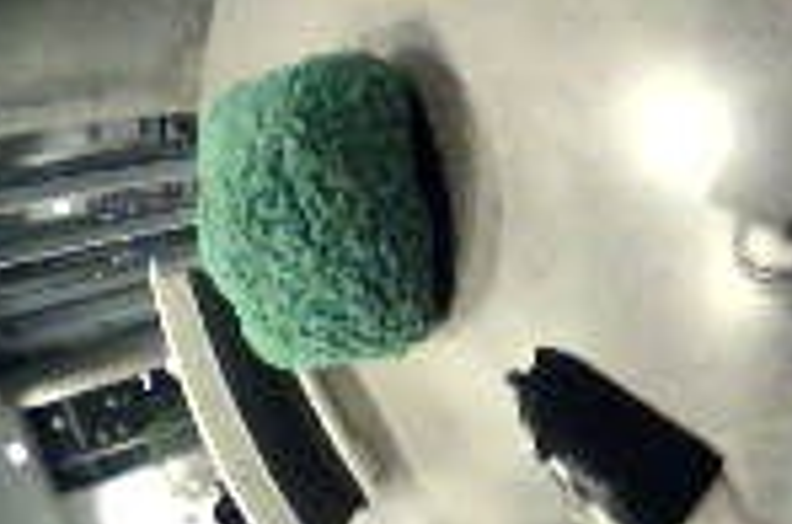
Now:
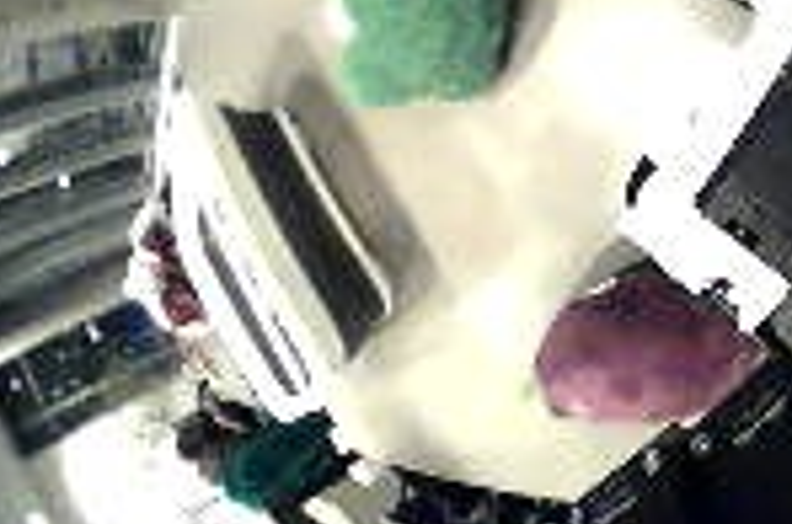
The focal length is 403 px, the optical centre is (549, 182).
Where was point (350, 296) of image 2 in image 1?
[322, 493]
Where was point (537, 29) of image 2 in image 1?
[480, 273]
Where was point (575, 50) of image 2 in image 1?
[524, 315]
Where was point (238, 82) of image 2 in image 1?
hidden
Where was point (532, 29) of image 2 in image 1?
[474, 272]
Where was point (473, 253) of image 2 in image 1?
[444, 480]
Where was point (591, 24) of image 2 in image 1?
[542, 285]
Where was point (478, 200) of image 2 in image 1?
[441, 435]
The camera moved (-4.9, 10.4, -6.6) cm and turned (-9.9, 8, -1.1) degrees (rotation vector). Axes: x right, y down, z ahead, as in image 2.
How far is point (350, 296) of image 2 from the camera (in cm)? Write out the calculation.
Match in image 1: (322, 493)
Lens distortion: too large to triangulate
Depth by eye ≈ 32.2 cm
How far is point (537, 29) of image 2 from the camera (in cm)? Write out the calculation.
Match in image 1: (480, 273)
Lens distortion: small
With the camera's turn undone = (480, 273) rotated by (9.9, -8, 1.1) degrees = (421, 202)
Shift in y = 202 − 29 = 173 px
Pixels from centre = 202 − 182 = 20 px
Depth = (focal length × move down − pixels from centre × move ahead) / shift = (403 × 10.4 − 20 × (-6.6)) / 173 = (4191.2 − (-132)) / 173 = 4323.2 / 173 = 25.0 cm
